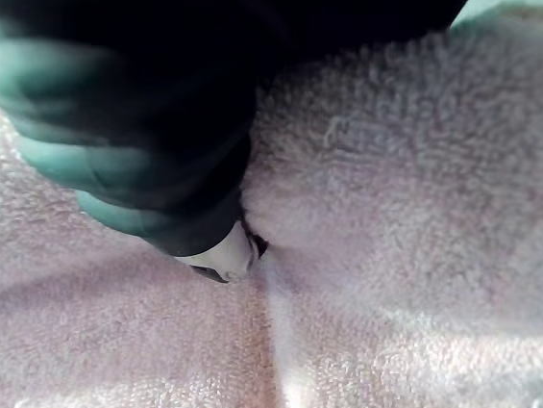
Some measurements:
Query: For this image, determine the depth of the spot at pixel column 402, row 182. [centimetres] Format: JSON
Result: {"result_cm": 8.3}
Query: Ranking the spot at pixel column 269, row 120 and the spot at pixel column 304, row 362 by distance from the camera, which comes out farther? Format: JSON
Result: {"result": "spot at pixel column 304, row 362"}
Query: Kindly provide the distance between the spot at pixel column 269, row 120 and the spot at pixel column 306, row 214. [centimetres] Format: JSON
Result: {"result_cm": 2.9}
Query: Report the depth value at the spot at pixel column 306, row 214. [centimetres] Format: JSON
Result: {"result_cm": 8.8}
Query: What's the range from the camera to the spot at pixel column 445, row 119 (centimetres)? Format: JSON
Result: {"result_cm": 7.3}
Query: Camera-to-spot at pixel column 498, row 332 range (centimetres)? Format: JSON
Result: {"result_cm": 10.6}
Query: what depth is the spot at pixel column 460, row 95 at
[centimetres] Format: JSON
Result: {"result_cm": 7.0}
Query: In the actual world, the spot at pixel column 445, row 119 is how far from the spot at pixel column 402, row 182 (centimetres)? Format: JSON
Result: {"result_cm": 1.8}
